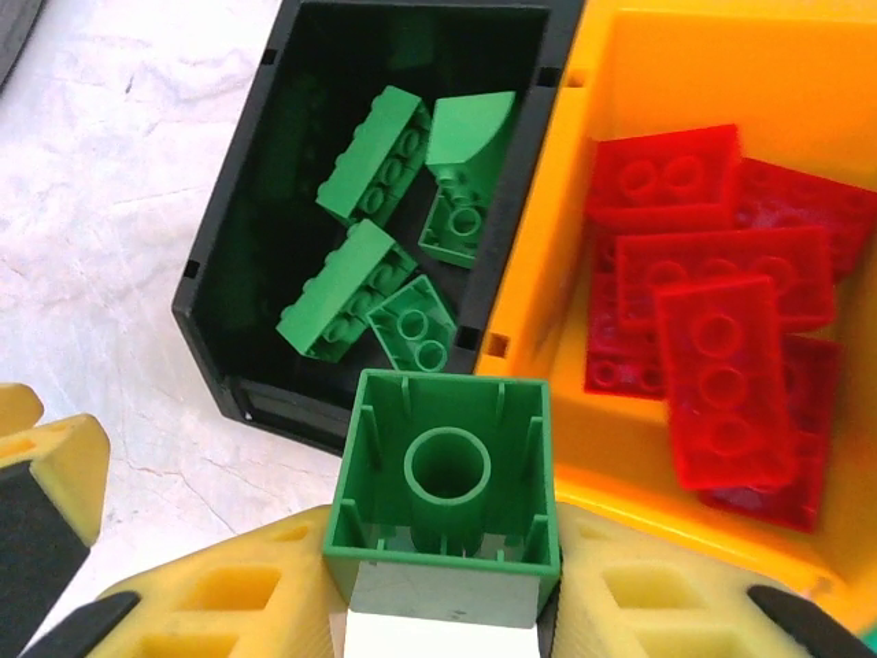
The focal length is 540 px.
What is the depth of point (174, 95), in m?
0.333
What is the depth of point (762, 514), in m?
0.177
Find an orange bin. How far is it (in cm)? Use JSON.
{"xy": [781, 69], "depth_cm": 17.0}
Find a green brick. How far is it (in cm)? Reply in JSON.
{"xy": [443, 528], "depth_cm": 8.5}
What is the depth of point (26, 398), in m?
0.201
